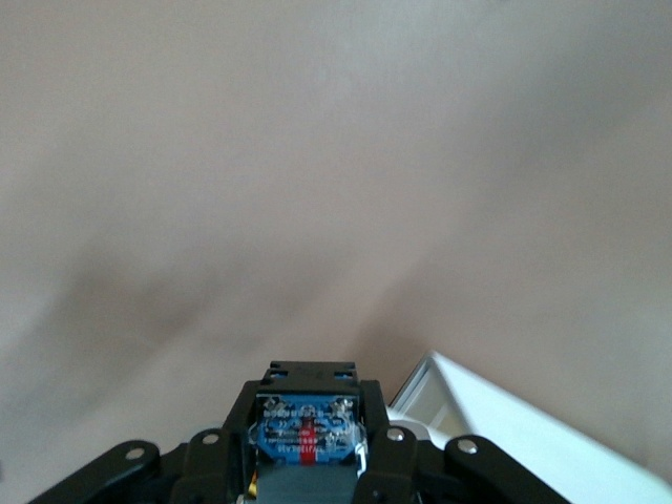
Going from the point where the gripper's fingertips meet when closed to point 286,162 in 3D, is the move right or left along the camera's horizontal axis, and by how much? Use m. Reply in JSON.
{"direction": "left", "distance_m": 0.042}

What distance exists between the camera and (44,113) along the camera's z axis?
39.5 cm

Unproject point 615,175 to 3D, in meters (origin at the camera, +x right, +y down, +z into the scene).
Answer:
(0.290, -0.081, 0.421)

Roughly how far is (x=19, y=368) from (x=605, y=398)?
0.686 metres

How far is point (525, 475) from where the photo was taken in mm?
97

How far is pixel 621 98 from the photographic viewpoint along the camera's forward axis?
1.318ft

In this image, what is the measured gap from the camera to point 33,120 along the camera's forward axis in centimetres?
39.6

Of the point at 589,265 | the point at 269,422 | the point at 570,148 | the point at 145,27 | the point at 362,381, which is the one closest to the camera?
the point at 269,422

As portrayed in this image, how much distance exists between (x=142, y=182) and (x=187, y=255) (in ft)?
0.286

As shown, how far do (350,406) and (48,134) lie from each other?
42.9 centimetres

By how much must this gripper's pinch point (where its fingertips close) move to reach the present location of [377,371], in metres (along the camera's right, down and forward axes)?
(0.056, 0.077, 0.308)

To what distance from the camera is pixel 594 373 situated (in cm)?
47.7

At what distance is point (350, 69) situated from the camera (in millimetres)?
392

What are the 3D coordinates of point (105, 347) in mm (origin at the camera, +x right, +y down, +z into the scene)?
(-262, 105, 454)

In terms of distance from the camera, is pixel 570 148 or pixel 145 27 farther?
pixel 570 148

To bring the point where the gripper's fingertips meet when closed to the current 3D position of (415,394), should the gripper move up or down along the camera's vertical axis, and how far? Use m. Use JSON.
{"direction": "down", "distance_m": 0.098}

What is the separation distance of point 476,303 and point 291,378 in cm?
35.3

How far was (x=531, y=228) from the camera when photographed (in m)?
0.433

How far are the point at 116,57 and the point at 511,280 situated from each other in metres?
0.464

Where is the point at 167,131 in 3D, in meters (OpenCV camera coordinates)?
(-0.171, -0.122, 0.403)

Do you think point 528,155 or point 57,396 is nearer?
point 528,155

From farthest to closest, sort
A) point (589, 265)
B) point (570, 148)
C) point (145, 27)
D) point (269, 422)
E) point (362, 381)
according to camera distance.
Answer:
point (589, 265) > point (570, 148) > point (145, 27) > point (362, 381) > point (269, 422)

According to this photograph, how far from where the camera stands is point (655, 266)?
447 mm

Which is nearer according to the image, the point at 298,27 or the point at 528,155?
the point at 298,27

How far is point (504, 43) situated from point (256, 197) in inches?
11.26

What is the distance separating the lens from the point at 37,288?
43.6 centimetres

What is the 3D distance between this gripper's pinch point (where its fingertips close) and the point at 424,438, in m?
0.103
